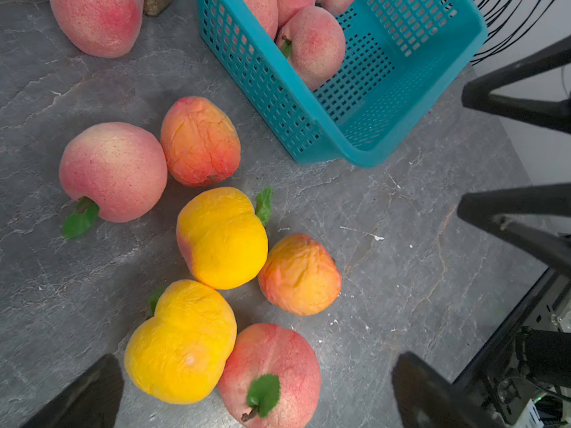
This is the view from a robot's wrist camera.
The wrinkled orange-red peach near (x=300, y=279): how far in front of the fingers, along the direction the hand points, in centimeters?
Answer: About 12.5 cm along the axis.
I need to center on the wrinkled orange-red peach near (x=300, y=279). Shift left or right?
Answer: Right, judging by the image.
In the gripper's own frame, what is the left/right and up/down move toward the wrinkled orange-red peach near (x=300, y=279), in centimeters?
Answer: Move the gripper 3.7 cm to the right and 7.4 cm down.
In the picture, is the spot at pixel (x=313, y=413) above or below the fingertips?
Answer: The spot at pixel (x=313, y=413) appears below the fingertips in the picture.
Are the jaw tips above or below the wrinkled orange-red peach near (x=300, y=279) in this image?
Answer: The jaw tips appear below the wrinkled orange-red peach near (x=300, y=279) in the image.
